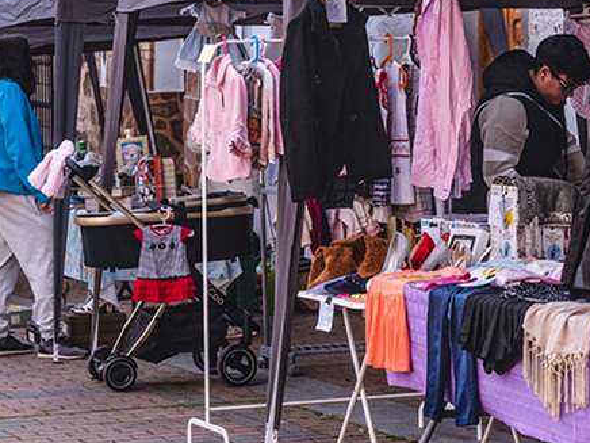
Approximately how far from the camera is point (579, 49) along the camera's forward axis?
25.1 ft

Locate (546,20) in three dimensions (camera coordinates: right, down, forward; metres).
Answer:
(1.73, -1.38, 12.18)

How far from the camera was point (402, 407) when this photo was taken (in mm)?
9391

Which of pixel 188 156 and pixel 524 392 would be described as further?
pixel 188 156

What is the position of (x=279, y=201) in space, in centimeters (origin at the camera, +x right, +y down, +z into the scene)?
(-7, -9, 772)

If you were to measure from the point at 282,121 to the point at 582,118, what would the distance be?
393 cm

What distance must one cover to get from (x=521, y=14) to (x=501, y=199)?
17.5 ft

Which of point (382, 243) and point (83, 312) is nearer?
point (382, 243)

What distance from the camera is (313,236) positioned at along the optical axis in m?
10.6

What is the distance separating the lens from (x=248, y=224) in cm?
933

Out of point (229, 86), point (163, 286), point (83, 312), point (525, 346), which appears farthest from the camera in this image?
point (83, 312)

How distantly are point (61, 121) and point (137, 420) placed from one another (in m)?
2.59

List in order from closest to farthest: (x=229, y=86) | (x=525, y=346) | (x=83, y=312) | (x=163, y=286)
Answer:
(x=525, y=346) < (x=229, y=86) < (x=163, y=286) < (x=83, y=312)

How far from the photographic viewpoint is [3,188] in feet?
36.2

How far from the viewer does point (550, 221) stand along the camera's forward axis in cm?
733

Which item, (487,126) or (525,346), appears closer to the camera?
(525,346)

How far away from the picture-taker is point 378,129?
24.9 ft

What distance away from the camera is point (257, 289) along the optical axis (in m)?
11.0

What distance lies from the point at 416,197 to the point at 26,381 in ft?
9.38

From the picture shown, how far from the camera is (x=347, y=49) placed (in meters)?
7.53

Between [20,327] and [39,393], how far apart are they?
221 cm

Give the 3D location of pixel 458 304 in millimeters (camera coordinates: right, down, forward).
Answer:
(613, 310, 6681)

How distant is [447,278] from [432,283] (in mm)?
84
